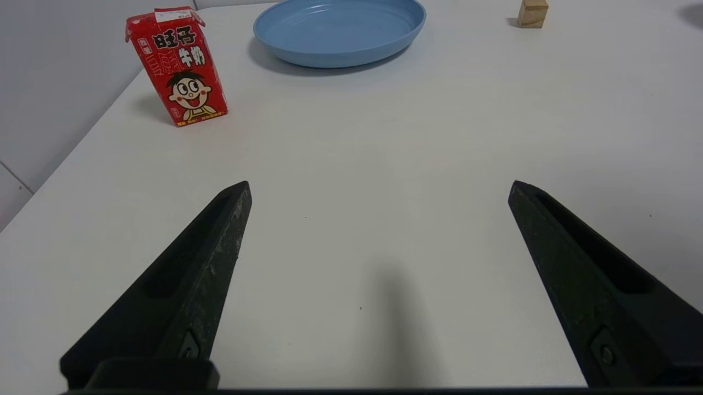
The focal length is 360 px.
Query: Which is at less depth: the point at <95, 30> or the point at <346, 212>? Tell me briefly.
Result: The point at <346, 212>.
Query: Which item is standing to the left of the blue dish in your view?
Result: A red drink carton is standing to the left of the blue dish.
Query: Do you think the red milk carton near <179, 68> or the point at <117, 315> is closer to the camera? Tell me briefly.
Result: The point at <117, 315>, I think.
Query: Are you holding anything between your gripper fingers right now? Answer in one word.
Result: No
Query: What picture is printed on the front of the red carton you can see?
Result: a cartoon child's face
